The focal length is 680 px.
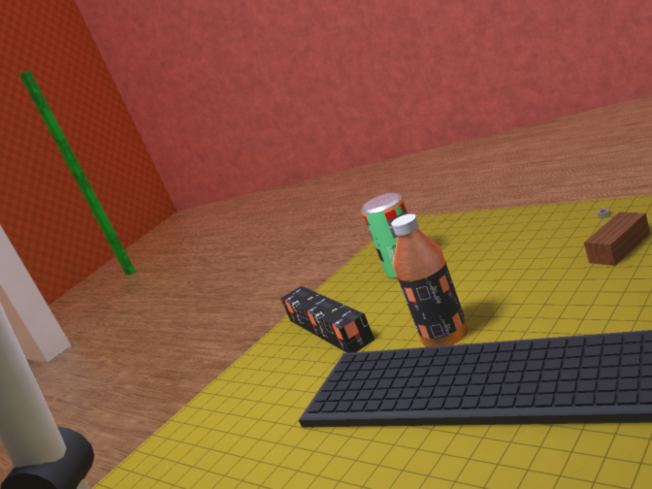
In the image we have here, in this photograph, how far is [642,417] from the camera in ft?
1.936

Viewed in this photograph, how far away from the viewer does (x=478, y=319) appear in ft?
2.823

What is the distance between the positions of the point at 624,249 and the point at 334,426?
43.5 cm

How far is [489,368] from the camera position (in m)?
0.727

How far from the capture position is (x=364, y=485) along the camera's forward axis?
661 mm

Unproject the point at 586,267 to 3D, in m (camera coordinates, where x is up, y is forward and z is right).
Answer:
(-0.030, 0.877, 0.342)

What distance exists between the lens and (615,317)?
0.753 meters

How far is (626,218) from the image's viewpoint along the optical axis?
0.890 meters

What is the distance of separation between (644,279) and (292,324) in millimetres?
511

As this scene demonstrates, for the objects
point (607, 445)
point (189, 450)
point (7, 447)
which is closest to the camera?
point (607, 445)

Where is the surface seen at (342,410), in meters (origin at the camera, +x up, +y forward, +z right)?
(-0.187, 0.761, 0.019)

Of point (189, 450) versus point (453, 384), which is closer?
point (453, 384)

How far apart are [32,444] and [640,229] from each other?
0.762 metres

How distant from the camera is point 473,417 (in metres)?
0.672

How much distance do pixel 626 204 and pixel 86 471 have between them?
2.662 feet

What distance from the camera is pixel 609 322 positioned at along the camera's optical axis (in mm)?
748
